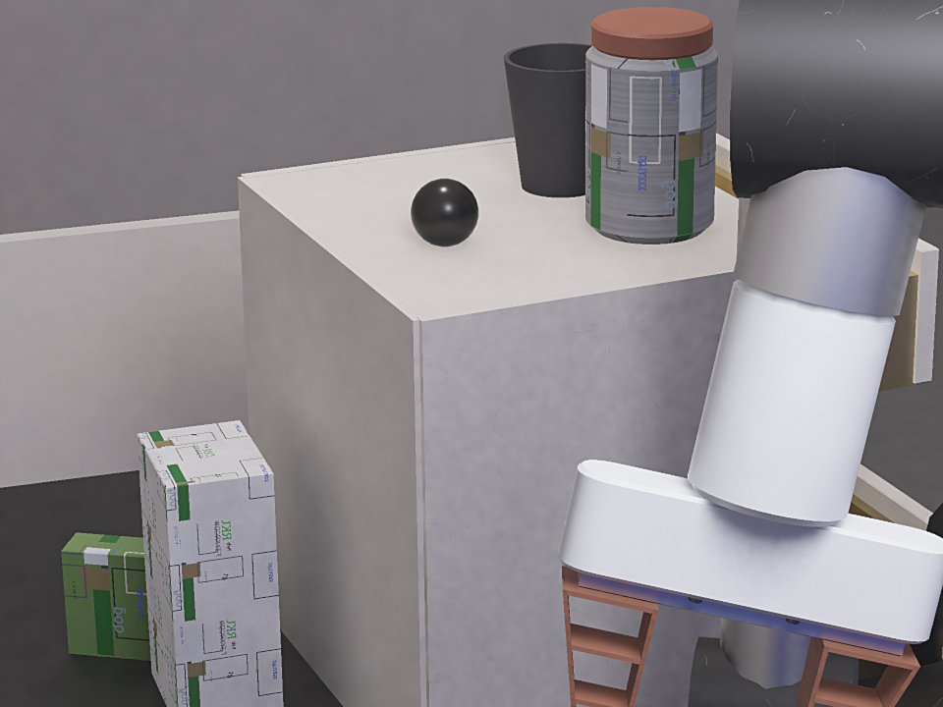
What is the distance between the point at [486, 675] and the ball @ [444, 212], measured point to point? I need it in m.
roughly 0.27 meters
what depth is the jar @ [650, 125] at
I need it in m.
About 1.49 meters.
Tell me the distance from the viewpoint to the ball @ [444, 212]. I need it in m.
About 1.50 meters.
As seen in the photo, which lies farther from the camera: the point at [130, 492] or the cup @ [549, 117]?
The farther one is the point at [130, 492].
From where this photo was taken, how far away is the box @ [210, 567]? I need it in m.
Depth: 1.56 meters.
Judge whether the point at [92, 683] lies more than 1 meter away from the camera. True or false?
True
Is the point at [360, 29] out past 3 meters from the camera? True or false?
True
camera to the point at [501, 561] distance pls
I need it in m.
Depth: 1.48 meters.
